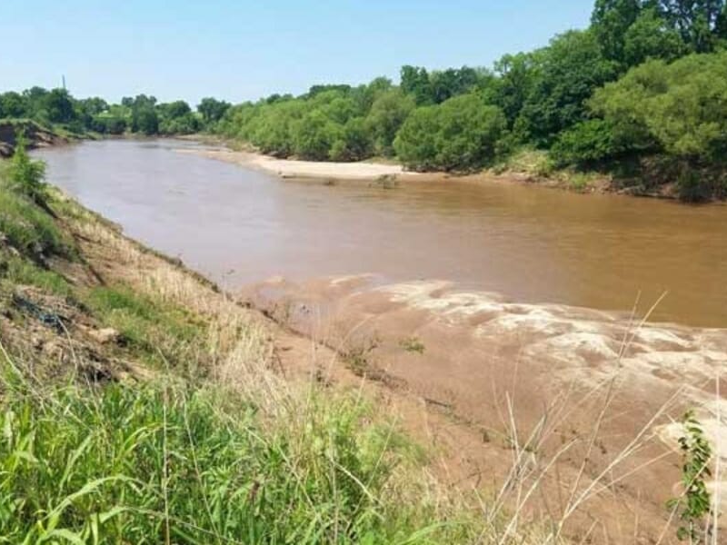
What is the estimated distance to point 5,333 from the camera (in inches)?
267

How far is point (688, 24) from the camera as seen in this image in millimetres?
55083

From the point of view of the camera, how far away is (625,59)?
161 feet

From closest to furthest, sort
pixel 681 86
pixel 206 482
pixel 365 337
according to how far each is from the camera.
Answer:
pixel 206 482, pixel 365 337, pixel 681 86

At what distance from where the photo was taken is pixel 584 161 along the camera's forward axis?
42.0 meters

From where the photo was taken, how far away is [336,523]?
8.19 ft

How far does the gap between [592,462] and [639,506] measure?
1.00 metres

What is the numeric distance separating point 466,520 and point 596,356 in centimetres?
941

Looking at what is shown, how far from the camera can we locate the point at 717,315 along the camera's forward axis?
14.9 m

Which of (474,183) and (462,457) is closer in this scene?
(462,457)

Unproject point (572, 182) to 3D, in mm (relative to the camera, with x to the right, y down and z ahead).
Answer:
(13665, -5906, 40891)

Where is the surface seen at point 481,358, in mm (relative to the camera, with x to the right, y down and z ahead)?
(2228, 1629, 11821)

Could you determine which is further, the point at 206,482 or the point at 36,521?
the point at 206,482

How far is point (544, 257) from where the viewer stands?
21270 mm

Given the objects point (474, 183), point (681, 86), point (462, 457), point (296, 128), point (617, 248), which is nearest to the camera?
point (462, 457)

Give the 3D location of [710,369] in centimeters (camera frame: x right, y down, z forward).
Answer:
(609, 170, 1108)

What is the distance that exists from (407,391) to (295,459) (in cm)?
711

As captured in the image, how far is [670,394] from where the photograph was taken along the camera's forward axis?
33.3 feet

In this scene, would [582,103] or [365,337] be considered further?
[582,103]

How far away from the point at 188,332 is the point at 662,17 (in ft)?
185

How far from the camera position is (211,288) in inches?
623

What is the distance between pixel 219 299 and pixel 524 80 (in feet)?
150

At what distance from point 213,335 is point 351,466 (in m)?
5.56
